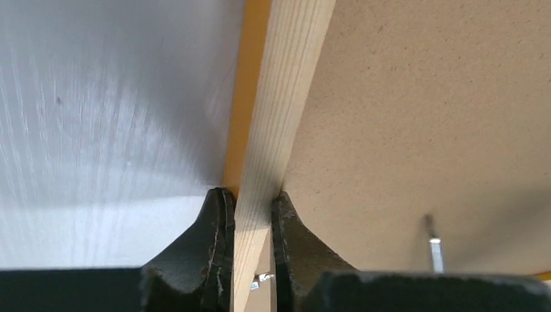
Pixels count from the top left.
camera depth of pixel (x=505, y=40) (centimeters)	12.0
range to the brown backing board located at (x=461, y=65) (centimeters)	12.3
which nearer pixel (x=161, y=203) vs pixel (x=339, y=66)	pixel (x=339, y=66)
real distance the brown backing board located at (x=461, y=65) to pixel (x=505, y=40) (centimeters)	1.4
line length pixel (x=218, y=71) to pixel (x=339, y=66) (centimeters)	3.4
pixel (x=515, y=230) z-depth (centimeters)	24.7
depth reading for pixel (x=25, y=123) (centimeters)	10.5
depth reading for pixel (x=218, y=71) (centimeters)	10.6
